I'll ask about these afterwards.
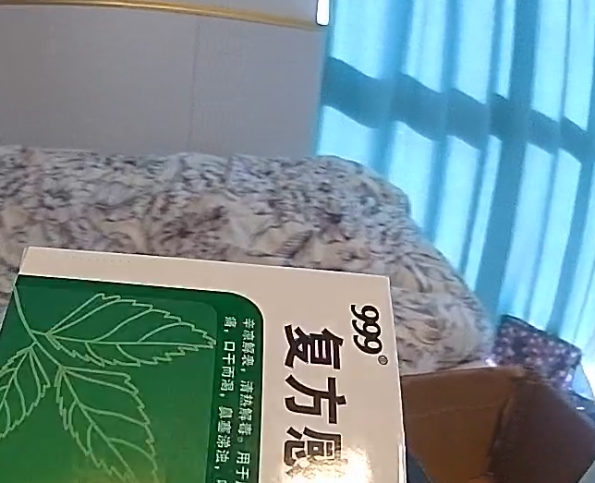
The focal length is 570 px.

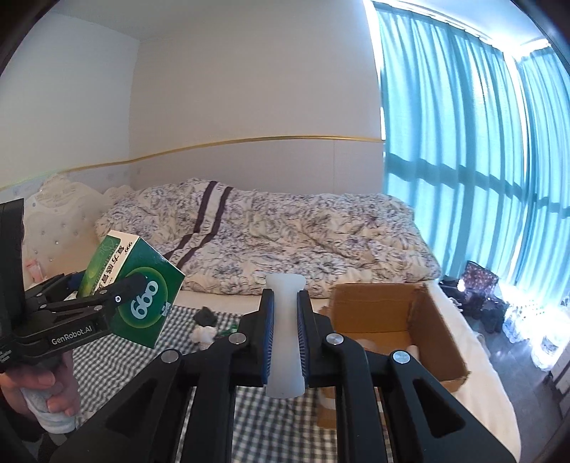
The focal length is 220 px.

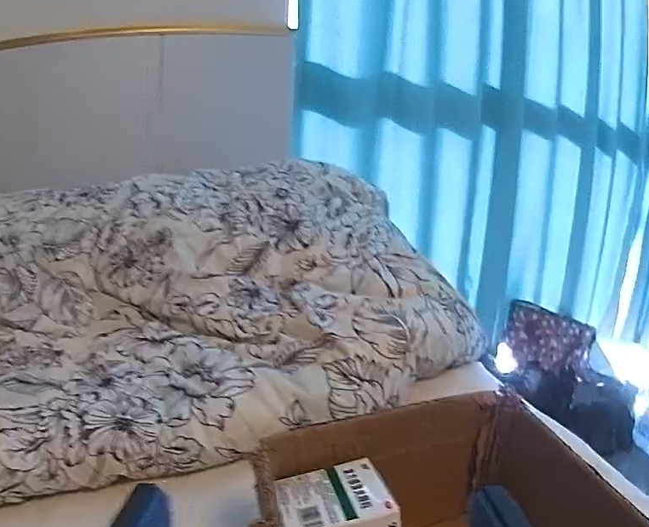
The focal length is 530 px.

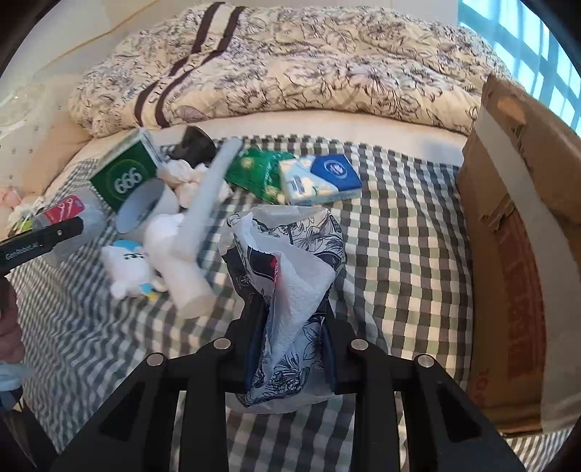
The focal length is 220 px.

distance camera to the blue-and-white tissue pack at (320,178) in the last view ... 0.2 meters
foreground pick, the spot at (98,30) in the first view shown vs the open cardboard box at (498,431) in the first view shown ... the open cardboard box at (498,431) in the first view shown
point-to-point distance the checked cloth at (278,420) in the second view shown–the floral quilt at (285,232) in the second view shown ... 0.8 meters
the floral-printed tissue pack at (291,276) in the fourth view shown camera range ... 0.1 meters
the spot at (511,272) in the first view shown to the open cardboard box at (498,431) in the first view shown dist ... 1.6 meters
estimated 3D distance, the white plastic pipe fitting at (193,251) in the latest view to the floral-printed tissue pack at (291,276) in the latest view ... 0.1 meters
